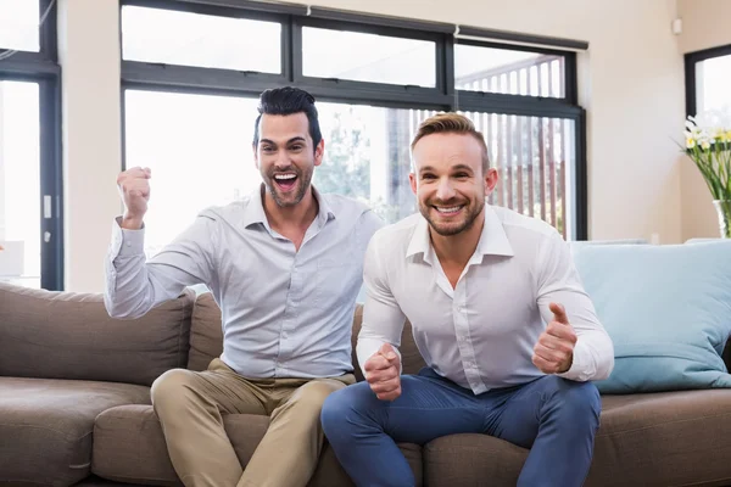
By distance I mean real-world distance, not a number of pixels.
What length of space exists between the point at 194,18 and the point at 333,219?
301 cm

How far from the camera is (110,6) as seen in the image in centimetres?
463

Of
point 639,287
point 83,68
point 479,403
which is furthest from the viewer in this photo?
point 83,68

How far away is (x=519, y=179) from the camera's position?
6355mm

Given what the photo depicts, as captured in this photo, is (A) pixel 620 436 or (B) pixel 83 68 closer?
(A) pixel 620 436

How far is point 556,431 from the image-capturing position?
1810 mm

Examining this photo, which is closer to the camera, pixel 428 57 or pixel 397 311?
pixel 397 311

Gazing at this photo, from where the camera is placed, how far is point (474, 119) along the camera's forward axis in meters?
6.11

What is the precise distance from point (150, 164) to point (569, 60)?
331cm

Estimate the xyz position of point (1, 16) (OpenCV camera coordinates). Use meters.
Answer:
(-1.92, -1.20, 4.52)

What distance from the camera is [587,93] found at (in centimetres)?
645

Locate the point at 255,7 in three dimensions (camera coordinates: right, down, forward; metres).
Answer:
(-0.65, -1.38, 5.02)

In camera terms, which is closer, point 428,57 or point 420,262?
point 420,262

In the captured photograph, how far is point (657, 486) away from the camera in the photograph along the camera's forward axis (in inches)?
82.7

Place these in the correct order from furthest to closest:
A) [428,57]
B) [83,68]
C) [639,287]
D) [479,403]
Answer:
[428,57] → [83,68] → [639,287] → [479,403]

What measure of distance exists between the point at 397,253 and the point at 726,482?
1.04m

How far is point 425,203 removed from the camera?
2.01 meters

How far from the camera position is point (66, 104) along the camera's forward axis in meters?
4.57

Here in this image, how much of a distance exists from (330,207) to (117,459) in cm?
88

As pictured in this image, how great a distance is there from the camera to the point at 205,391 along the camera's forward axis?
2.13 metres

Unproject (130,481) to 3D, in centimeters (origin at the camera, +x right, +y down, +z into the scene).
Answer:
(-60, 61, 219)

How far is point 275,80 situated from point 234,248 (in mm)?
3064

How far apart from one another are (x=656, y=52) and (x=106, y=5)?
168 inches
